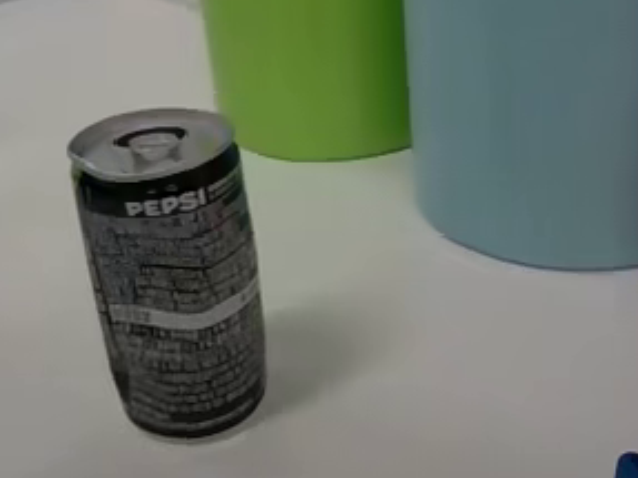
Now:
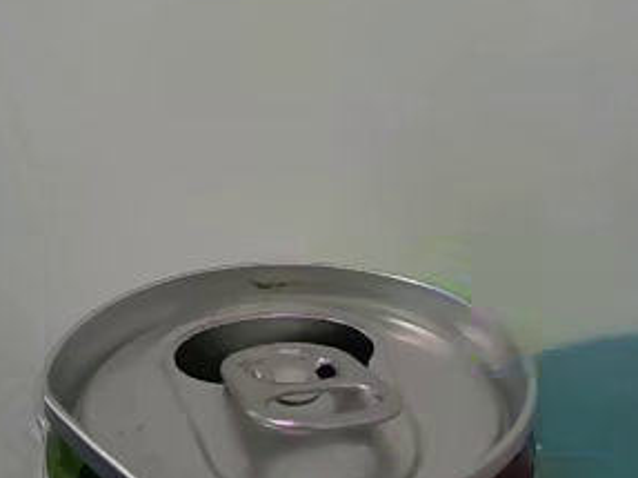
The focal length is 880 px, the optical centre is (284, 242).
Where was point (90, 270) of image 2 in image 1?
out of view
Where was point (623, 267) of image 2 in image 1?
out of view
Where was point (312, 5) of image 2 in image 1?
out of view
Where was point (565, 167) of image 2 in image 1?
out of view
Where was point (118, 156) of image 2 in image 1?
out of view
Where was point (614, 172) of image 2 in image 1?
out of view
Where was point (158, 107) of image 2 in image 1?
out of view
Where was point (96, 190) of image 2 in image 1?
out of view
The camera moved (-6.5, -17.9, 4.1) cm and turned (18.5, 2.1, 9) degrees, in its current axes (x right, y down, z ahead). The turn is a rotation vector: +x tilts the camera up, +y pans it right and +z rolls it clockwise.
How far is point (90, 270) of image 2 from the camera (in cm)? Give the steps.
Match in image 1: out of view, so can't triangulate
Estimated depth ~ 85.6 cm
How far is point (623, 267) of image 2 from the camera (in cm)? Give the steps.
Match in image 1: out of view, so can't triangulate
Estimated depth ~ 44.7 cm
